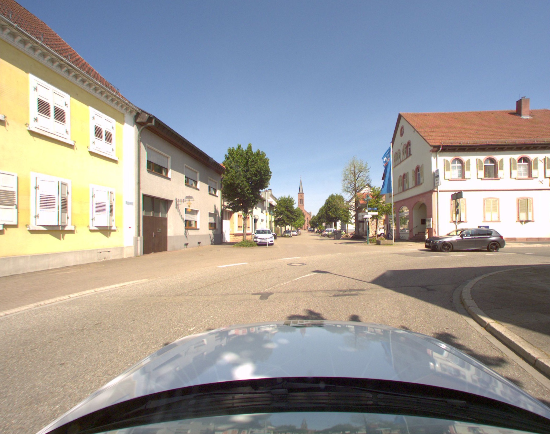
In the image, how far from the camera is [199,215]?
20.2 meters

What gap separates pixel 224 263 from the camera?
10676 mm

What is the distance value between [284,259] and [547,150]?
83.7 feet

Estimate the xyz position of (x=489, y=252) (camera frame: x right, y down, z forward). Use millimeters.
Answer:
(11835, 1954, 12454)

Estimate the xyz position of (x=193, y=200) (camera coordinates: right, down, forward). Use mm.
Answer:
(-5135, -1029, 16657)

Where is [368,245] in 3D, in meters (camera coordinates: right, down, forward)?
(7.62, 2.25, 19.22)

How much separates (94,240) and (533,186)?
3102cm

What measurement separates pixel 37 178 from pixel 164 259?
5.05m

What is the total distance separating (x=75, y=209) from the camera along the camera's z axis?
10195mm

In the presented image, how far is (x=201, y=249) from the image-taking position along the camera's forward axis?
17.6 meters

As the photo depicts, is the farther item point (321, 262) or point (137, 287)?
point (321, 262)

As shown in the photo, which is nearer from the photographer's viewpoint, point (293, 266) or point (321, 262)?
point (293, 266)

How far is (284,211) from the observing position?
5011cm

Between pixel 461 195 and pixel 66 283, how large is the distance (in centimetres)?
2219

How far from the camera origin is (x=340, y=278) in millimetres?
6989

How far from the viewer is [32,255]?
869 centimetres

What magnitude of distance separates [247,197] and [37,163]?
12156 millimetres

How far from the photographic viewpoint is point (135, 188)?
43.2 ft

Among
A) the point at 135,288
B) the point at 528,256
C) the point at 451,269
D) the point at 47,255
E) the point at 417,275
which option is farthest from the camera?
the point at 528,256

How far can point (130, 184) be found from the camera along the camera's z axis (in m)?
12.9

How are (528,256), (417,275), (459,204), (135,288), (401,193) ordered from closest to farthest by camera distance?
1. (135,288)
2. (417,275)
3. (528,256)
4. (459,204)
5. (401,193)

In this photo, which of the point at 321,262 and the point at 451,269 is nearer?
the point at 451,269

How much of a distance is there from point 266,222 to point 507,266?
4288 centimetres
